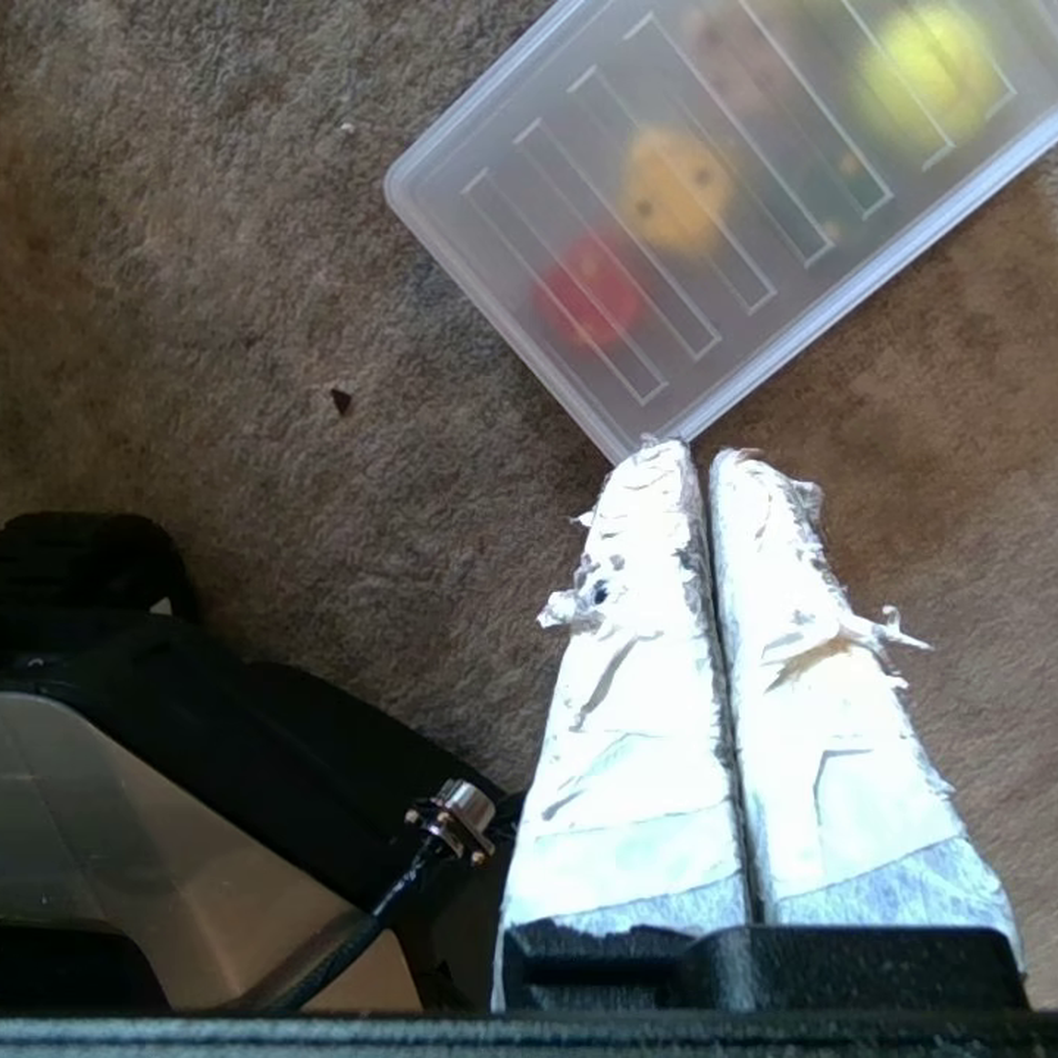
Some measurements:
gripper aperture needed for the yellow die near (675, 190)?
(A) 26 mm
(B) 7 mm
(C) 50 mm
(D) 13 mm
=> (C) 50 mm
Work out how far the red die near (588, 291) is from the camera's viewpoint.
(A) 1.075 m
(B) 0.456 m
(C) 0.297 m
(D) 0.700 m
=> (B) 0.456 m
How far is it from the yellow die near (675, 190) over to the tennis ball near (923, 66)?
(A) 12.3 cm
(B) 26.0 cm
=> (A) 12.3 cm
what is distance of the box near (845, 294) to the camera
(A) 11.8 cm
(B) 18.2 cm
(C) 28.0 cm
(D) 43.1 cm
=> (D) 43.1 cm
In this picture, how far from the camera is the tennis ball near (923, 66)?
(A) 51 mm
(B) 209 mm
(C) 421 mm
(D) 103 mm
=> (C) 421 mm
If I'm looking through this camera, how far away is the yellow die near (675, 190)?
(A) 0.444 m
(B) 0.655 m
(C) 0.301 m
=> (A) 0.444 m
